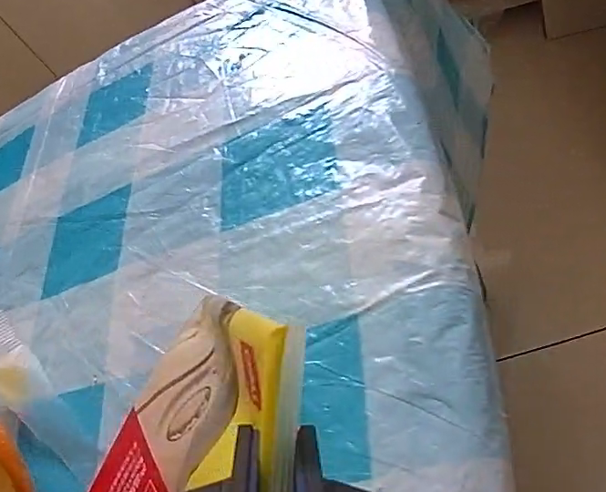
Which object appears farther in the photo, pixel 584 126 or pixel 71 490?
pixel 584 126

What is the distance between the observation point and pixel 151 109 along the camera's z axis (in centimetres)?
31.8

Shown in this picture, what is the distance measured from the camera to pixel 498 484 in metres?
0.14

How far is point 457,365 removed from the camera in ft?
0.52

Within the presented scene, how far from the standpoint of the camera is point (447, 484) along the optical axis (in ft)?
0.45

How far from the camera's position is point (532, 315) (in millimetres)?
591

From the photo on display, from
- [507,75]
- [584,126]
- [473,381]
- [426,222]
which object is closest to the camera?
[473,381]

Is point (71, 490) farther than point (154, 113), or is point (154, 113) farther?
point (154, 113)

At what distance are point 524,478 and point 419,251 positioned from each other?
1.413 ft

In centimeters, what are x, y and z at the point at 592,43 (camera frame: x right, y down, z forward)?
(45.9, -33.2, 76.5)

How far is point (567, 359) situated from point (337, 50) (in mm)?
441

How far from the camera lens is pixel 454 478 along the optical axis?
138 mm

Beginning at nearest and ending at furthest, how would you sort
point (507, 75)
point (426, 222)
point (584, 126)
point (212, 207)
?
point (426, 222) < point (212, 207) < point (584, 126) < point (507, 75)

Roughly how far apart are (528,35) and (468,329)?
2.718 ft

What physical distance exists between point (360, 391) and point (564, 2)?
2.649 ft

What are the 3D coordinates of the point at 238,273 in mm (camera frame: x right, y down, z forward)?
(-25, 11, 217)

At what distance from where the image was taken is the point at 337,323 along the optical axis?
7.28 inches

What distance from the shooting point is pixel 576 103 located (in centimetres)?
71.9

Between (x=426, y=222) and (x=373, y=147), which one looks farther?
(x=373, y=147)

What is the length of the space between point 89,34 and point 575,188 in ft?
3.19

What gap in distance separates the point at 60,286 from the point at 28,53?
1.05 meters

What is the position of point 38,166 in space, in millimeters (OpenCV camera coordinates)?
(-176, -57, 345)

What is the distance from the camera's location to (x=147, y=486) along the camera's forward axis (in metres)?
0.15
